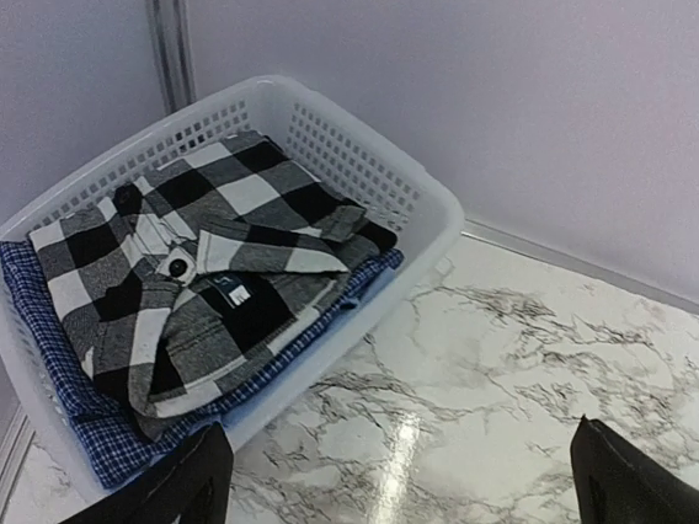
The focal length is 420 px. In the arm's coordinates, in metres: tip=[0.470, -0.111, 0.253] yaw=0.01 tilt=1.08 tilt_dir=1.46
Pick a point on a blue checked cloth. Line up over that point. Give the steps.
Blue checked cloth: at (117, 453)
Where the gripper would land: (336, 485)
Gap right in the image ≈ -0.134 m
Gap up in the image ≈ -0.005 m, after correcting for the viewing angle (in raw pixels, the point is above the landing spot)
Image right, in the arm's axes = (cos(yaw), sin(yaw)) = (cos(0.01), sin(0.01)) = (1.000, 0.010)
Image up, in the arm's axes = (-sin(yaw), cos(yaw)) = (-0.010, 1.000)
Move = gap right × image right + gap up × image up = -0.134 × (1.000, 0.010) + (-0.005) × (-0.010, 1.000) = (-0.134, -0.006) m
New position = tip + move = (0.470, -0.111) + (-0.134, -0.006) = (0.336, -0.117) m
Length of the move = √((-0.134)² + (-0.006)²) = 0.134 m
Lined up before moving (within 0.02 m)? 0.134 ≥ 0.02, so no
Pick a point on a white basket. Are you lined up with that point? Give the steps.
White basket: at (320, 135)
Where the gripper would land: (336, 485)
Gap right in the image ≈ -0.043 m
Gap up in the image ≈ 0.301 m
Image right, in the arm's axes = (cos(yaw), sin(yaw)) = (cos(0.01), sin(0.01)) = (1.000, 0.010)
Image up, in the arm's axes = (-sin(yaw), cos(yaw)) = (-0.010, 1.000)
Move = gap right × image right + gap up × image up = -0.043 × (1.000, 0.010) + 0.301 × (-0.010, 1.000) = (-0.046, 0.301) m
New position = tip + move = (0.470, -0.111) + (-0.046, 0.301) = (0.424, 0.190) m
Length of the move = √((-0.046)² + 0.301²) = 0.304 m
Lined up (within 0.02 m)? 0.304 ≥ 0.02, so no
